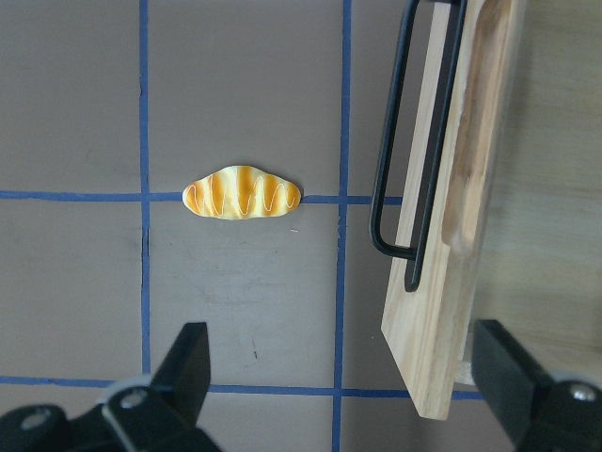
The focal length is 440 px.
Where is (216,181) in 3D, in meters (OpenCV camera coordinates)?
(-0.100, -0.047, 0.479)

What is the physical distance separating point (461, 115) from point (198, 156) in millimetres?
352

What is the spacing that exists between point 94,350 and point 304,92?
0.394m

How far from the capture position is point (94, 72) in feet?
1.647

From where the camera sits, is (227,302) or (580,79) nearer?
(580,79)

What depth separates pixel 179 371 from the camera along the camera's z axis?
4.45 inches

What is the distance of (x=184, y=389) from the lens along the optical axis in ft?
0.382

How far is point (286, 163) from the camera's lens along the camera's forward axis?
1.647 feet

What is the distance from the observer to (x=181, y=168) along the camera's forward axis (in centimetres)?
50.7

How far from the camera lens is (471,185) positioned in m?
0.212

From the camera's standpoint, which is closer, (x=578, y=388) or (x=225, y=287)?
(x=578, y=388)

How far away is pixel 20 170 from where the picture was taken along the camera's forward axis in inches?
20.26

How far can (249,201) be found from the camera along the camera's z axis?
1.563 feet

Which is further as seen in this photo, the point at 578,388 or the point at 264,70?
the point at 264,70

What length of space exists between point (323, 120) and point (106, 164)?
25.5 centimetres

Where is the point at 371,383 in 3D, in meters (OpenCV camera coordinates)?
(0.074, 0.188, 0.519)

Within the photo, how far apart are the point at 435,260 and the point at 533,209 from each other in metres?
0.126
